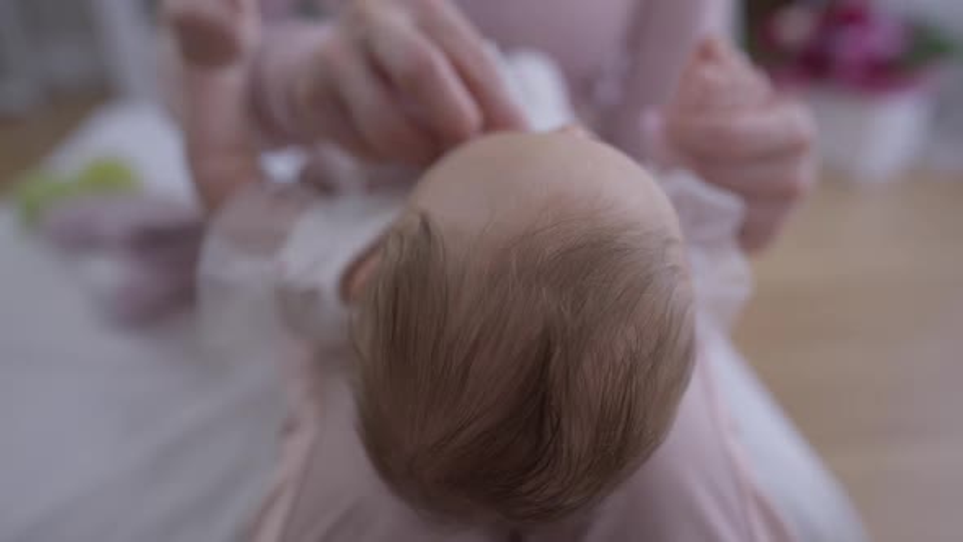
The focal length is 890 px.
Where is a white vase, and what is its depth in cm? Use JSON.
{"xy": [872, 131], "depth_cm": 96.1}
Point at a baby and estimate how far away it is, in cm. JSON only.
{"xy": [490, 325], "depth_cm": 30.0}
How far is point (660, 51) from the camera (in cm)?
53.6
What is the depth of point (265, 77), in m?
0.471
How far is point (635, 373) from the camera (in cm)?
30.6
